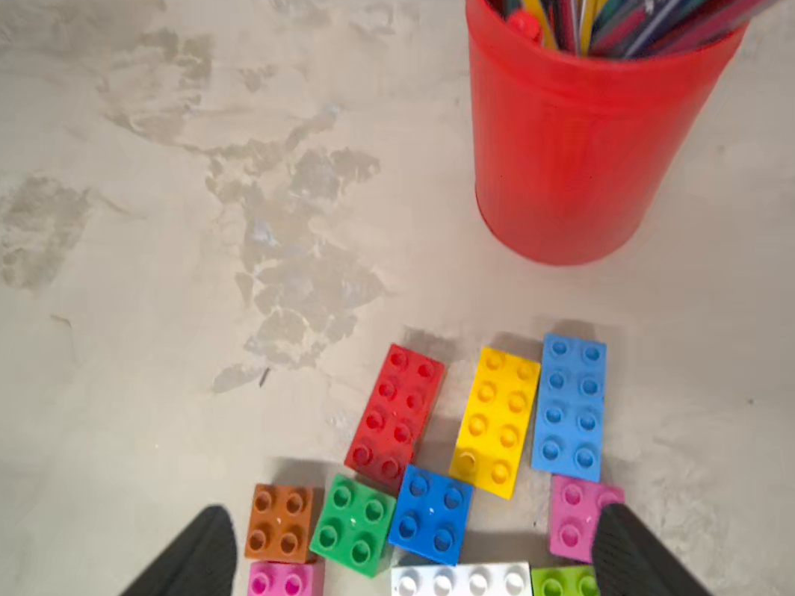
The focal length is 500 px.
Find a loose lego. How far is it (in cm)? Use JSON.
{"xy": [493, 415], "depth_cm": 26.1}
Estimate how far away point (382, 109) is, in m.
0.376
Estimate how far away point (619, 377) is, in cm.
28.0
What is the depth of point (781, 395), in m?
0.266
